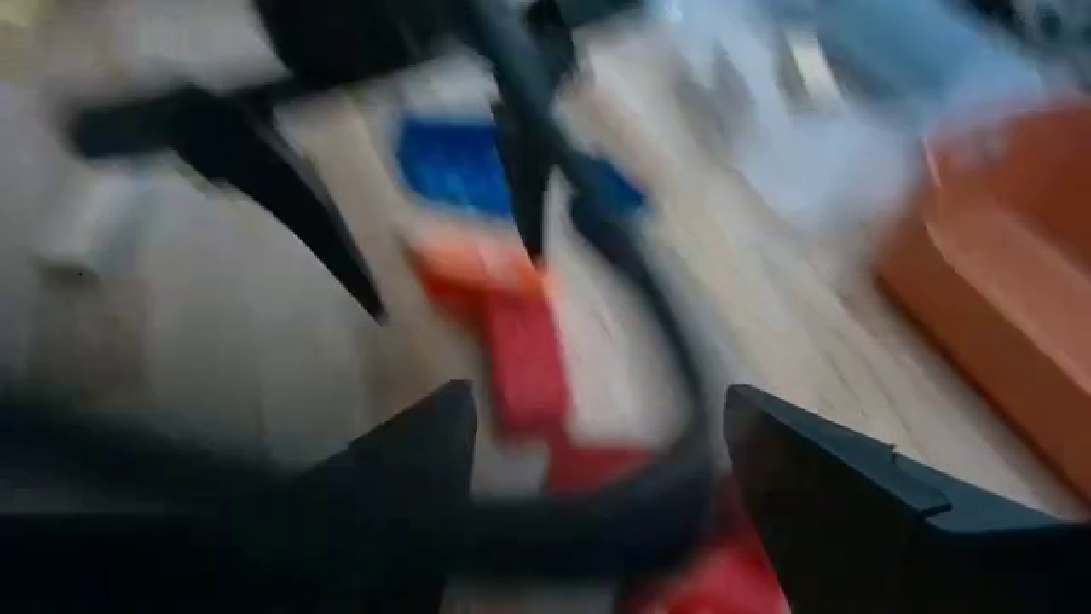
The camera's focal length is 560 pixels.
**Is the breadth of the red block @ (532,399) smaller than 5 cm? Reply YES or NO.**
YES

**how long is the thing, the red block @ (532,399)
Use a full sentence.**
The object referred to as the red block @ (532,399) is roughly 6.4 cm long.

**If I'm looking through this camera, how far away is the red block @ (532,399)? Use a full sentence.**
In this image, the depth of the red block @ (532,399) is roughly 23.2 cm.

